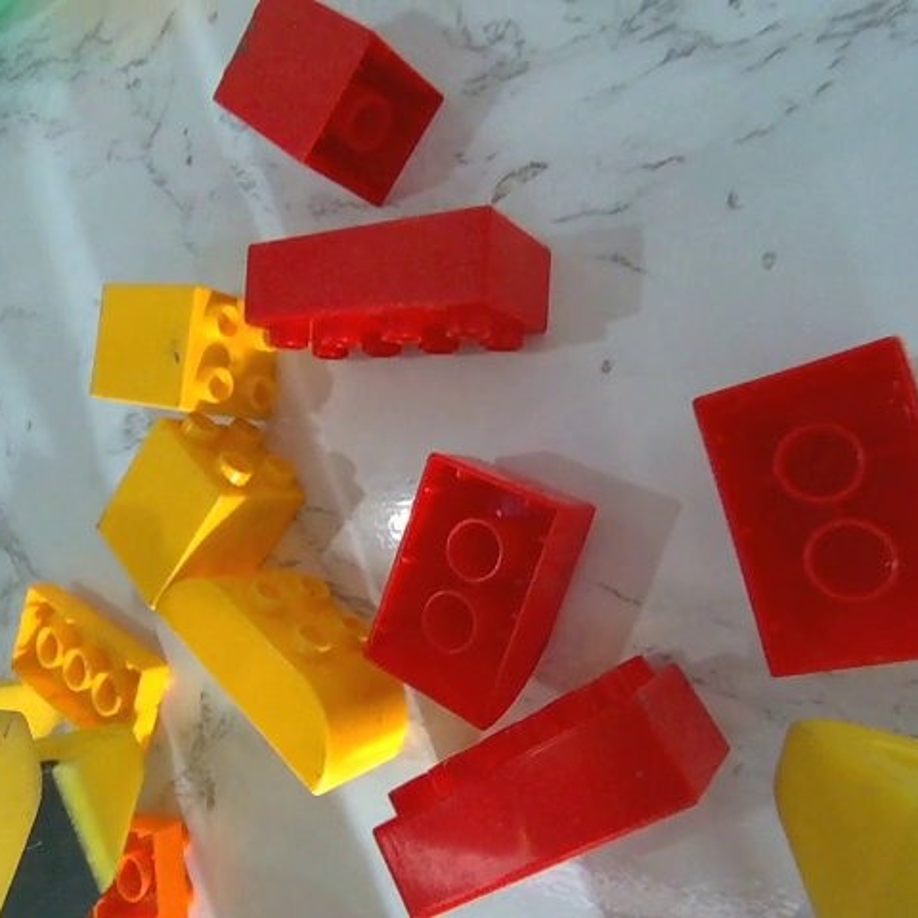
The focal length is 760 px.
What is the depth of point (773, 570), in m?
0.122
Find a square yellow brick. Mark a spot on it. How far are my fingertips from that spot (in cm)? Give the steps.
Where the fingertips would meet: pixel (408, 755), depth ~ 9.3 cm
Square yellow brick: pixel (180, 349), depth ~ 18.7 cm
Ahead = object depth - fingertip depth = 18.7 - 9.3 = 9.4 cm
Right of the fingertips ~ -5.6 cm
Down from the fingertips ~ -6.5 cm
Total distance = sqrt(ahead**2 + right**2 + down**2) = sqrt(9.4**2 + (-5.6)**2 + (-6.5)**2) = 12.7 cm
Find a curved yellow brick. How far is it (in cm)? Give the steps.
Location: (270, 632)
Edges: (226, 577), (381, 759)
Apparent span = sqrt((381 - 226)**2 + (759 - 577)**2) = 239 px
Real span ~ 5.6 cm
Distance from the camera = focal length * real span / apparent span = 760 * 5.6 / 239 = 17.8 cm
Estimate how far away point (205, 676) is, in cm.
22.2
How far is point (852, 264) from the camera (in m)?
0.137
